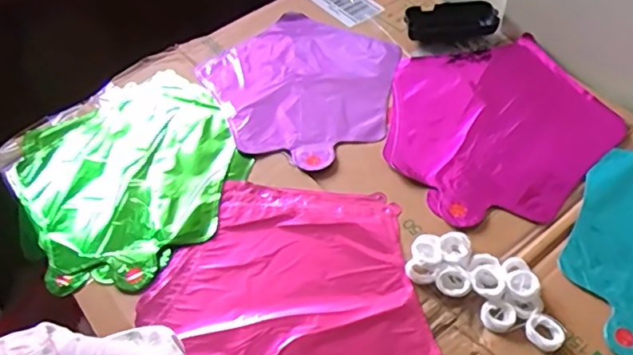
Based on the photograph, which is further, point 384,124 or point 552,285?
point 384,124

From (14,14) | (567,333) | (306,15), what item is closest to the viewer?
(567,333)

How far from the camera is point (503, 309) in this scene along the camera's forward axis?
0.474m

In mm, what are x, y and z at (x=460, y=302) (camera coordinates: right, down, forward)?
(125, 110, 490)

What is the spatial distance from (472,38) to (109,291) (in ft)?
1.747

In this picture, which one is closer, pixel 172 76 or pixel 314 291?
pixel 314 291

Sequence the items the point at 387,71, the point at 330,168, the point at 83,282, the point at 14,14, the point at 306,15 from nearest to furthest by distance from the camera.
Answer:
the point at 83,282 < the point at 330,168 < the point at 387,71 < the point at 306,15 < the point at 14,14

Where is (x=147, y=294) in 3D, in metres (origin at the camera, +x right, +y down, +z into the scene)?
(-0.157, 0.109, 0.512)

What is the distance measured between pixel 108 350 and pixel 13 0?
860 mm

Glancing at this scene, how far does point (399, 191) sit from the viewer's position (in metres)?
0.570

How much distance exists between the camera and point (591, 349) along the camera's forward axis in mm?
458

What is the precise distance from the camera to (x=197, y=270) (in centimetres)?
52.4

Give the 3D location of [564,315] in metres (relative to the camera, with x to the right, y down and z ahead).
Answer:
(0.209, 0.116, 0.475)

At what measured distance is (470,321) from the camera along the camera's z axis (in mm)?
477

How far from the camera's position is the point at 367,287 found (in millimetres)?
502

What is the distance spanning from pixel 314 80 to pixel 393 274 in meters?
0.289

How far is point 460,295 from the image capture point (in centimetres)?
48.7

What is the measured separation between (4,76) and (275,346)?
107.9 centimetres

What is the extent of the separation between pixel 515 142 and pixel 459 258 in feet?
0.578

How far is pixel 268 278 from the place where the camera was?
0.514 m

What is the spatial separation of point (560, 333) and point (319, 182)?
0.262 m

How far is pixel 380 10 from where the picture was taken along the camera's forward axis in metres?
0.781

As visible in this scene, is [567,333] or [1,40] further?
[1,40]
